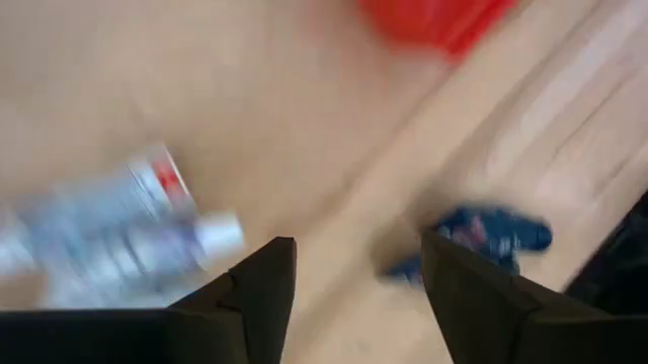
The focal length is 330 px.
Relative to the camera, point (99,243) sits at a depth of 7 in.
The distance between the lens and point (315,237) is 9 in.
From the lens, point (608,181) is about 12 in away.
